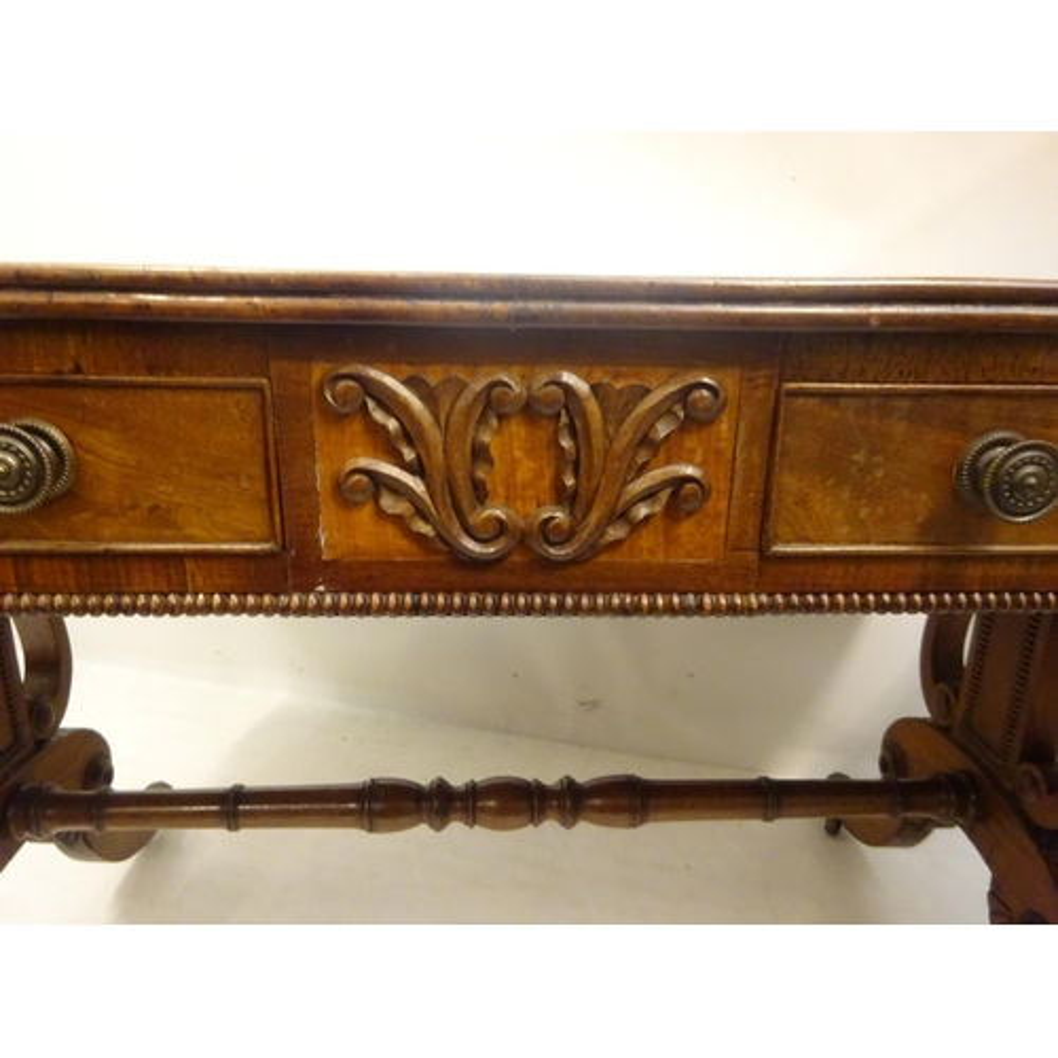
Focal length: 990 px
camera range to the foliate carved ornament seen at (464, 458)	57 centimeters
